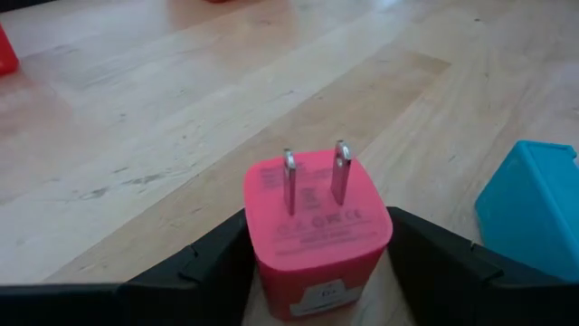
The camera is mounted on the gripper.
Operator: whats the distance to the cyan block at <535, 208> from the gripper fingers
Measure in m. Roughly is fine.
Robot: Something like 0.06 m.
